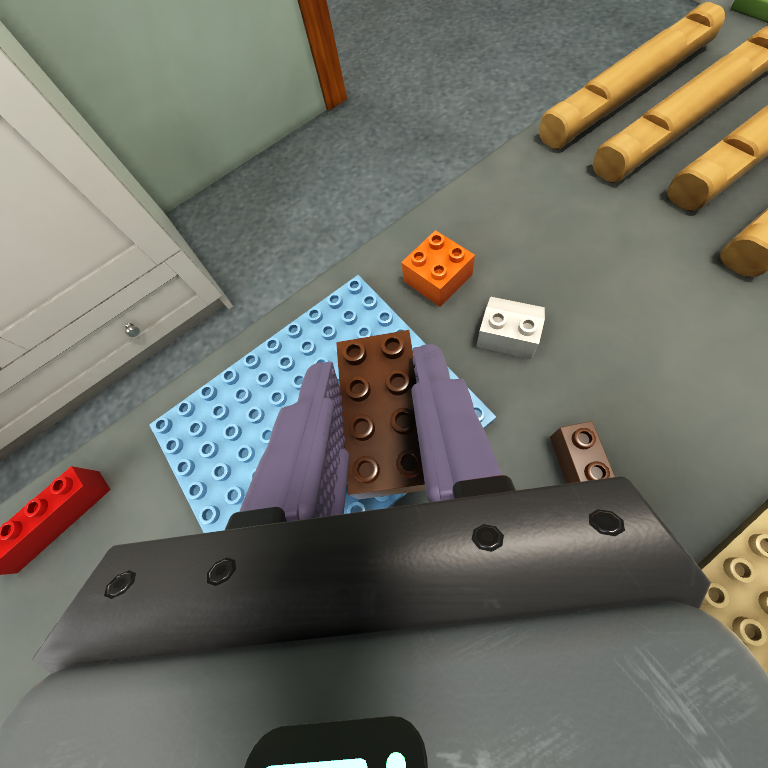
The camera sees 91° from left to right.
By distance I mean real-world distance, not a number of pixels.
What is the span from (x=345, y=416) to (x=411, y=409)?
1.02 inches

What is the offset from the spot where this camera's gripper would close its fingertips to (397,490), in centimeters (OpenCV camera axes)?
(0.7, 4.0, -1.2)

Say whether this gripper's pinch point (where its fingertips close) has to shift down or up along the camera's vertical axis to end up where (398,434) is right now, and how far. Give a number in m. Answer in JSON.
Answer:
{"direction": "down", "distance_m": 0.019}

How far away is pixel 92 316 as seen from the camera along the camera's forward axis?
36.93 inches

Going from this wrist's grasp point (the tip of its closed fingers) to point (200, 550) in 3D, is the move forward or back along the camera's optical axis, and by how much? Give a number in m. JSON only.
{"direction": "back", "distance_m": 0.087}

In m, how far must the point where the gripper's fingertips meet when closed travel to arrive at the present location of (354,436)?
0.03

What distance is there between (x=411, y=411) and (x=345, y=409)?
0.088ft

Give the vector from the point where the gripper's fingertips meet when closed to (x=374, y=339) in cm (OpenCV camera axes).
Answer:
(-0.2, -1.9, 0.6)

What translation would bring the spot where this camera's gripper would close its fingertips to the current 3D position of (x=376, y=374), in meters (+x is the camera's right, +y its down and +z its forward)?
(-0.001, -0.004, 0.000)

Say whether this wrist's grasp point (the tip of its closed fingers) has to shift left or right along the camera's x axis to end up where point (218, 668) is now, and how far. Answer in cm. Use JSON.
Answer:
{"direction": "left", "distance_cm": 1.9}

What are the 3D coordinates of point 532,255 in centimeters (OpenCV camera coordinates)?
(9.6, -8.3, 24.3)

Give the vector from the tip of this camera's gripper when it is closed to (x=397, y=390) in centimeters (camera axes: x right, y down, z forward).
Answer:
(0.7, 0.3, -0.9)

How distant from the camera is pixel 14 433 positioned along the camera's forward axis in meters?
1.04

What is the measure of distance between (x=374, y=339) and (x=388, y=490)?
62 millimetres

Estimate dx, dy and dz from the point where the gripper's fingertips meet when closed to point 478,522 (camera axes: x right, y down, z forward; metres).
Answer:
(0.017, 0.022, -0.093)

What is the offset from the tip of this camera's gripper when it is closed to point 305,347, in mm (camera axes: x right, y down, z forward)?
(-46, -22, 79)

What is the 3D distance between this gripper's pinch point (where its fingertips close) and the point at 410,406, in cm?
1.7

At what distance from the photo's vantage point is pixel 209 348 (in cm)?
117.5

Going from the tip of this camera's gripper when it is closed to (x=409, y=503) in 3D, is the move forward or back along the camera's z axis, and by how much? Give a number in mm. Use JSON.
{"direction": "forward", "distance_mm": 44}

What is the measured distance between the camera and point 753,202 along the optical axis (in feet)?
0.77
